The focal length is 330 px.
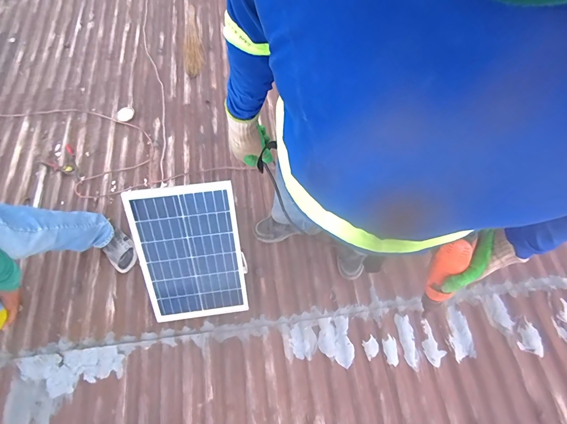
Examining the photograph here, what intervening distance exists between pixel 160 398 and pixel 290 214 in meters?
0.912

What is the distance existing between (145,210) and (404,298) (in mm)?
1064

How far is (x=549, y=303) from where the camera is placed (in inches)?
54.16

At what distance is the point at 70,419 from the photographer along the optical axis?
1170mm

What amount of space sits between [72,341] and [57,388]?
0.523 feet

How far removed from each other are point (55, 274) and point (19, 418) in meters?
0.540

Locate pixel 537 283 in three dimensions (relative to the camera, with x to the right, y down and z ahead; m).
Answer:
(1.085, 0.305, 1.410)

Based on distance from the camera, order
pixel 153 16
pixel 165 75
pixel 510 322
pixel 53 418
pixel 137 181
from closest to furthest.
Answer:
pixel 53 418 < pixel 510 322 < pixel 137 181 < pixel 165 75 < pixel 153 16

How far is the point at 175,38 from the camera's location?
214.3cm

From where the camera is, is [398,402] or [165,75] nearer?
[398,402]

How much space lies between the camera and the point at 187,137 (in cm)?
173.8

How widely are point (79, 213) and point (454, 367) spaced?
1.550 meters

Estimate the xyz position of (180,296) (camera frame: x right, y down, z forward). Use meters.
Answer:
(-0.400, 0.328, 1.275)

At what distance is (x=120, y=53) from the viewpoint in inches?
82.23

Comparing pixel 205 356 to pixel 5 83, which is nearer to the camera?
pixel 205 356

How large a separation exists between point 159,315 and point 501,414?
1.316 m

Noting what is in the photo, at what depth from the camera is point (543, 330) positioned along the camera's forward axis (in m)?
1.328

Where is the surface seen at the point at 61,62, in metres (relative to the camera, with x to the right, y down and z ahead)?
(-1.376, -0.932, 2.045)

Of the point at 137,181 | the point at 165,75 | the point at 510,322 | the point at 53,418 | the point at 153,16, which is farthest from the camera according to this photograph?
the point at 153,16

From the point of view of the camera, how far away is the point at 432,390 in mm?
1211

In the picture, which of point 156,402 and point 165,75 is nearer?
point 156,402

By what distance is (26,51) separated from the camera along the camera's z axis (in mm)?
2118

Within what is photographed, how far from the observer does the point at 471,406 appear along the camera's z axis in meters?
1.188
